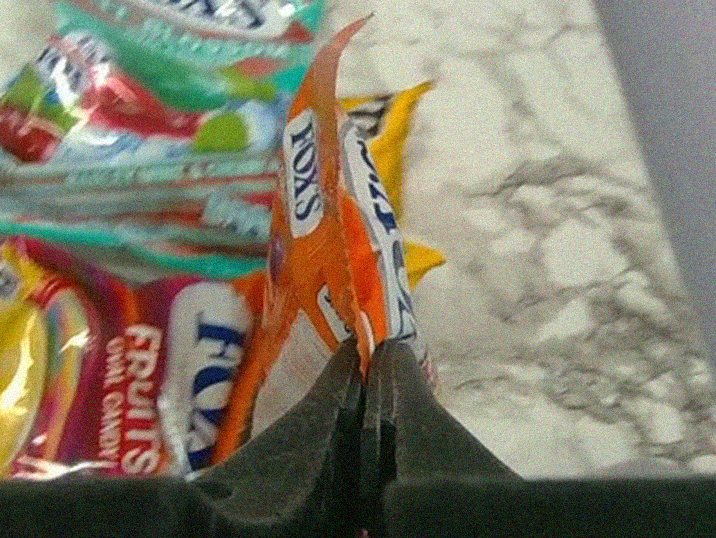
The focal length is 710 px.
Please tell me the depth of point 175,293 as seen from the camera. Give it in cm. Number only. 22.9
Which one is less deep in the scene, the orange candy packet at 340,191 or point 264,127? orange candy packet at 340,191
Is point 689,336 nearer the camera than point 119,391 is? no
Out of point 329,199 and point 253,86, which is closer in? point 329,199
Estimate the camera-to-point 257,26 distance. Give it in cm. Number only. 32.0
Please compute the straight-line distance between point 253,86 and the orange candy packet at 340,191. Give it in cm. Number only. 14.9
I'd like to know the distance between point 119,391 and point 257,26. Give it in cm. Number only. 18.1
